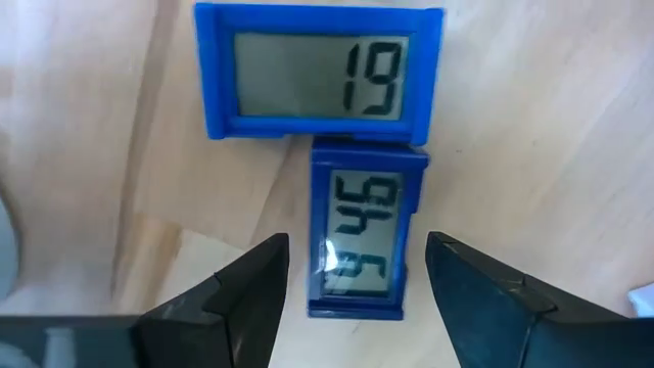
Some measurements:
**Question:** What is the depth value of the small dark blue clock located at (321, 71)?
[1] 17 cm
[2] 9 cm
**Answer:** [2] 9 cm

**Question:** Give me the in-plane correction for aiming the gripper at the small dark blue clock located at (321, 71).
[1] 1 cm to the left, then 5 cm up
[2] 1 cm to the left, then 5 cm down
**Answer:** [1] 1 cm to the left, then 5 cm up

